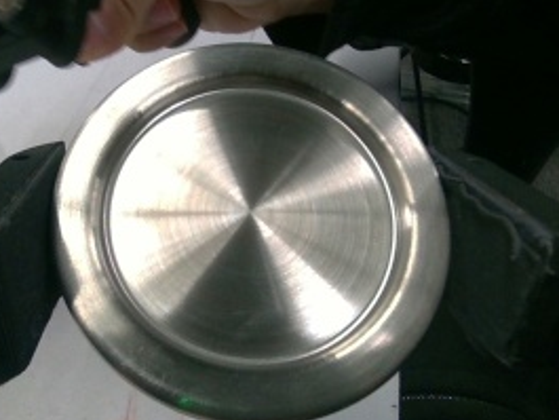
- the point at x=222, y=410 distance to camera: 7 centimetres
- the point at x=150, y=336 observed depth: 8 centimetres
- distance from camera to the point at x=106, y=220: 8 centimetres
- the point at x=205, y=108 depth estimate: 9 centimetres
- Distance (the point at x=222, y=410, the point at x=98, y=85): 27 centimetres
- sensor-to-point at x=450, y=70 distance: 71 centimetres
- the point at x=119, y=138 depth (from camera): 9 centimetres
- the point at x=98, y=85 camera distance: 29 centimetres
